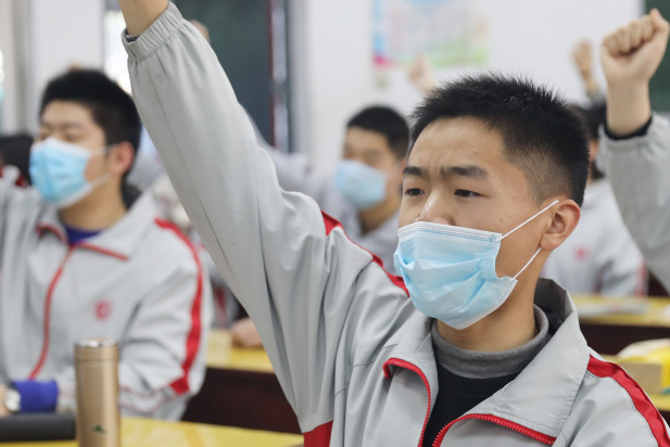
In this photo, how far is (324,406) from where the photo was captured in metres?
1.45

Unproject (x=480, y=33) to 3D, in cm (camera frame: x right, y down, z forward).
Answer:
(86, -112, 638)

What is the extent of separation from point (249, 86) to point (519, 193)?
17.8 ft

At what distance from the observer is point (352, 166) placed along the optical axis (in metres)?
3.89

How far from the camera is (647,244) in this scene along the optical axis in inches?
84.3

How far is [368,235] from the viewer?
3897mm

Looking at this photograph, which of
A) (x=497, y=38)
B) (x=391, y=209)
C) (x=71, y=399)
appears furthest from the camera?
(x=497, y=38)

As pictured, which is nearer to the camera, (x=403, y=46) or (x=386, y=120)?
(x=386, y=120)

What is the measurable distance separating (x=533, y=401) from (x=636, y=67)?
854 mm

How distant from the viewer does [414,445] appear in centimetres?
133

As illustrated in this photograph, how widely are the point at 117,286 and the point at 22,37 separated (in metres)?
3.97

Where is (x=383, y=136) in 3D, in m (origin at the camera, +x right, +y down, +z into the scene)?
(0.18, -0.32, 3.93)

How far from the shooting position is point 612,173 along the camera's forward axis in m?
2.10

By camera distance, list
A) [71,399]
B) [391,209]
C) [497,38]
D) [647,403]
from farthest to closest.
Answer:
1. [497,38]
2. [391,209]
3. [71,399]
4. [647,403]

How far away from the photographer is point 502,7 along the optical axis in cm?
631

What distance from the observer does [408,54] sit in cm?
638

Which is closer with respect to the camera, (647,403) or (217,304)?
(647,403)

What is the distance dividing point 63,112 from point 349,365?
1.58 metres

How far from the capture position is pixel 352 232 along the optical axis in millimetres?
3966

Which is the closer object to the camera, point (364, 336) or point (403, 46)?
point (364, 336)

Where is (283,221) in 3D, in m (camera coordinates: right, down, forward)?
(-0.07, 0.00, 1.45)

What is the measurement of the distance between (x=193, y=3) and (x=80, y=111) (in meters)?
4.07

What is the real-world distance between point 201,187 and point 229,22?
18.1 ft
